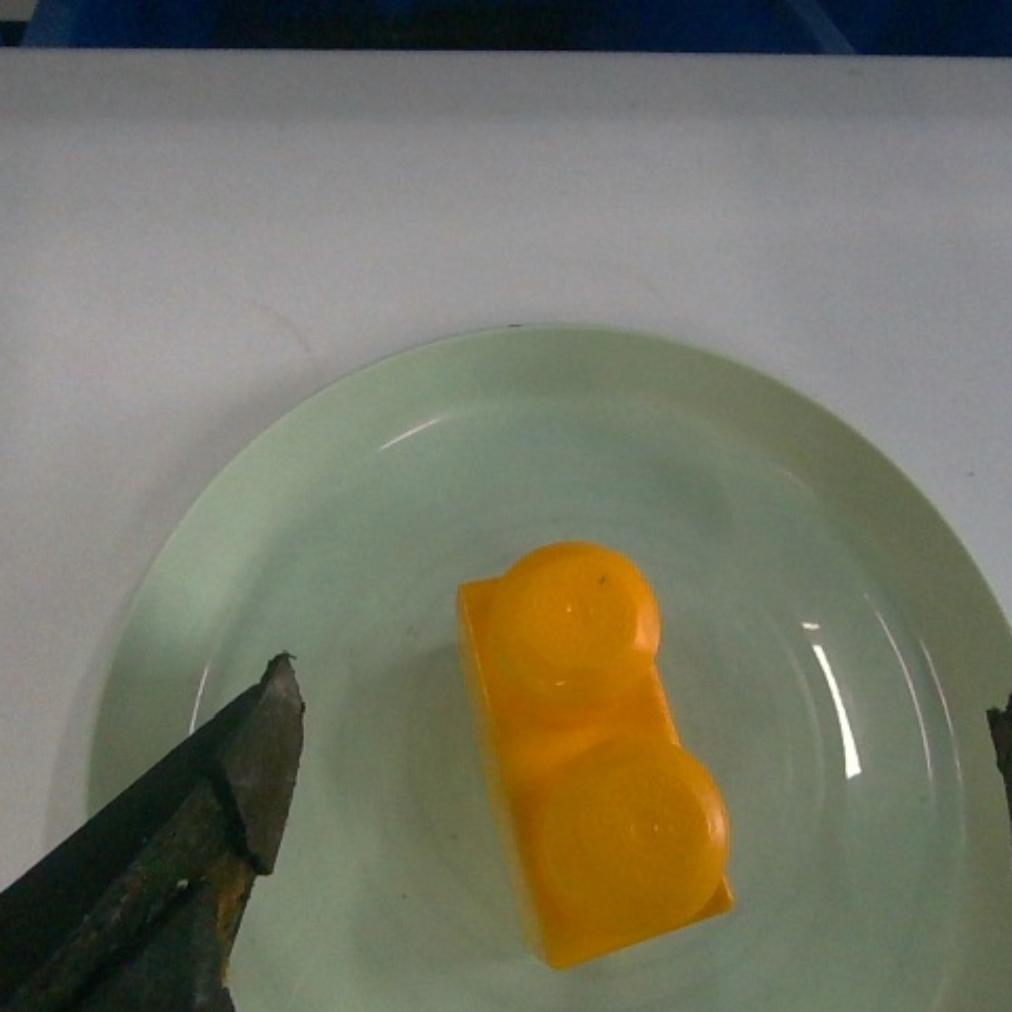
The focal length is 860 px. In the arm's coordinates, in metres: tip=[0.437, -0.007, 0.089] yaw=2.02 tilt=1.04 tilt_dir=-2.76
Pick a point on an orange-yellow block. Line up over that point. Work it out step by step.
Orange-yellow block: pixel (593, 749)
Spot straight below the gripper: (617, 765)
Error right in the picture: about -0.003 m
Error up in the picture: about 0.004 m
Picture right, in the arm's axes = (cos(yaw), sin(yaw)) = (cos(2.02), sin(2.02)) = (-0.434, 0.901)
Picture up, in the arm's axes = (-sin(yaw), cos(yaw)) = (-0.901, -0.434)
Move = error right * picture right + error up * picture up = -0.003 * (-0.434, 0.901) + 0.004 * (-0.901, -0.434) = (-0.002, -0.004) m
New position = tip + move = (0.437, -0.007) + (-0.002, -0.004) = (0.435, -0.011) m
Length of the move = sqrt((-0.002)^2 + (-0.004)^2) = 0.004 m
Lined up before moving (within 0.02 m)? 0.004 < 0.02, so yes
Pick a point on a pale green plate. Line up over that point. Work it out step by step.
Pale green plate: pixel (298, 526)
Spot straight below the gripper: (617, 765)
Error right in the picture: about -0.060 m
Error up in the picture: about 0.061 m
Picture right, in the arm's axes = (cos(yaw), sin(yaw)) = (cos(2.02), sin(2.02)) = (-0.434, 0.901)
Picture up, in the arm's axes = (-sin(yaw), cos(yaw)) = (-0.901, -0.434)
Move = error right * picture right + error up * picture up = -0.060 * (-0.434, 0.901) + 0.061 * (-0.901, -0.434) = (-0.029, -0.081) m
New position = tip + move = (0.437, -0.007) + (-0.029, -0.081) = (0.408, -0.088) m
Length of the move = sqrt((-0.029)^2 + (-0.081)^2) = 0.086 m
Lined up before moving (within 0.02 m)? 0.086 >= 0.02, so no
